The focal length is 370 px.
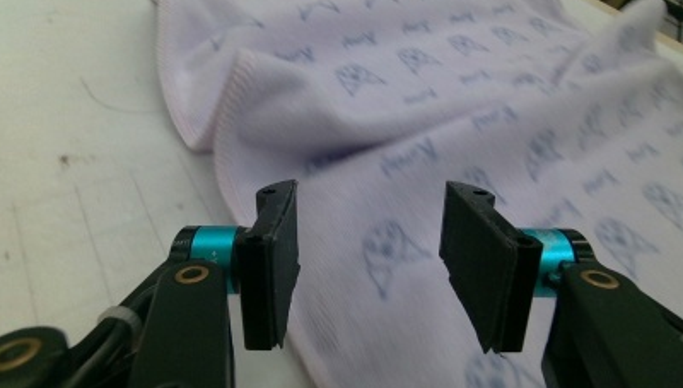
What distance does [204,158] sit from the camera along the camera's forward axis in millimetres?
161

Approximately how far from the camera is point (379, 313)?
5.20 inches

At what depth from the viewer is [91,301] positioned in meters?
0.115

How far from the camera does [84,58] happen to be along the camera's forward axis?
188mm

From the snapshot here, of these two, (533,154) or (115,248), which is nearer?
(115,248)

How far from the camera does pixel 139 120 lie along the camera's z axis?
6.61 inches

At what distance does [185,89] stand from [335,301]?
12.4 cm

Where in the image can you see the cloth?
(449,98)

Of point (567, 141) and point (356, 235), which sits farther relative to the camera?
point (567, 141)

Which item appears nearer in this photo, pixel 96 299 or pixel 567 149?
pixel 96 299

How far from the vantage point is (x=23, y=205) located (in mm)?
131

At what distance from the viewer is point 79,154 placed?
149mm

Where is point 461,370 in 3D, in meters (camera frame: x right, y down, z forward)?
(0.041, 0.059, 0.125)

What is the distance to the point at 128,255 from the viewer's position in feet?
0.417

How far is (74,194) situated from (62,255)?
27 millimetres

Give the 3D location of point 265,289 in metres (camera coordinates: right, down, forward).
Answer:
(-0.015, 0.019, 0.073)

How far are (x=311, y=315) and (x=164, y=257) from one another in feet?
0.182

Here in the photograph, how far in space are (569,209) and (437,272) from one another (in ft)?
0.305
